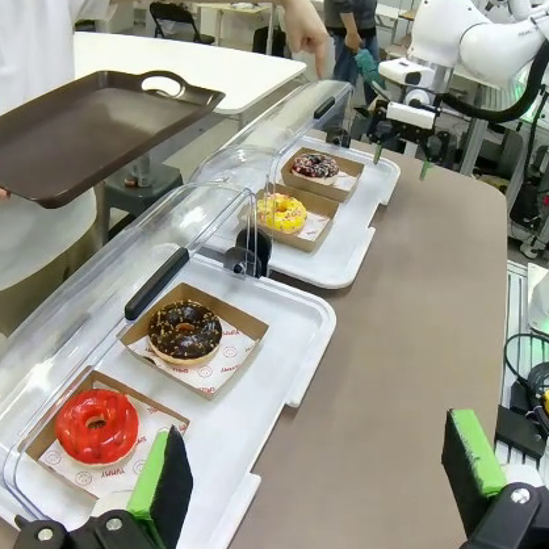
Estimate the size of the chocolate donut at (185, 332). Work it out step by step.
True size ≈ 9.0 cm
Opposite edges: (149, 332), (221, 332)
Size in the image = 221 - 149 = 72 px
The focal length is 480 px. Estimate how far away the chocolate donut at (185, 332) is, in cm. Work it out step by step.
Depth = focal length · true size / size in the image = 480 · 9.0 / 72 = 60.0 cm
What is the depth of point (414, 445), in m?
0.533
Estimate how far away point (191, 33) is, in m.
3.458
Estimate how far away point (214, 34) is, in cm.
355.1
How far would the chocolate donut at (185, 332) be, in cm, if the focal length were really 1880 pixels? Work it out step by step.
Depth = focal length · true size / size in the image = 1880 · 9.0 / 72 = 235.0 cm
